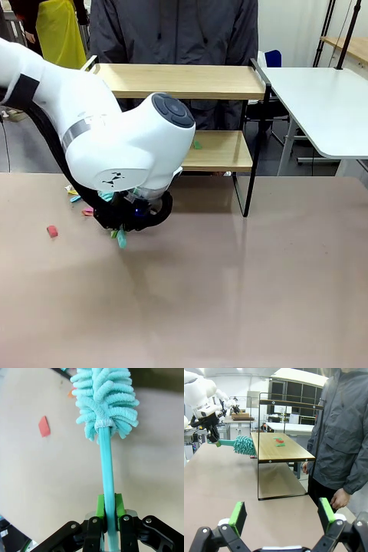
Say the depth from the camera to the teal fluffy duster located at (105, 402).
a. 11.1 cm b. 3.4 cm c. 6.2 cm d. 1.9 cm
a
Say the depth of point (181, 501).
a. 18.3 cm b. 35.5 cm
a
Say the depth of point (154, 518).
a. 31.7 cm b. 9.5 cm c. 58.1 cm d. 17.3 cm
b
